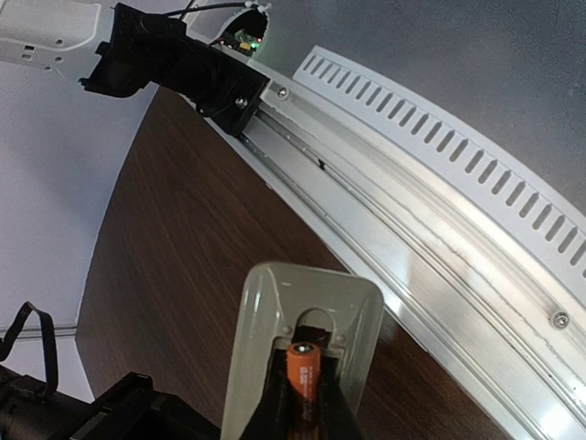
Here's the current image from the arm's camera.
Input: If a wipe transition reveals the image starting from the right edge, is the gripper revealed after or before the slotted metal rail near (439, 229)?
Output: after
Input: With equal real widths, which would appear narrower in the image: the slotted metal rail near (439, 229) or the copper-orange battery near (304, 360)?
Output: the slotted metal rail
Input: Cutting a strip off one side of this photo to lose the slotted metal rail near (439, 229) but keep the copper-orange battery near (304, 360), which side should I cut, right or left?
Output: right
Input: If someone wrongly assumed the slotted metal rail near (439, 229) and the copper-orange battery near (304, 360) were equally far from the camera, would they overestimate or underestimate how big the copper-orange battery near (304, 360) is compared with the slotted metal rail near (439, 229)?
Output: overestimate
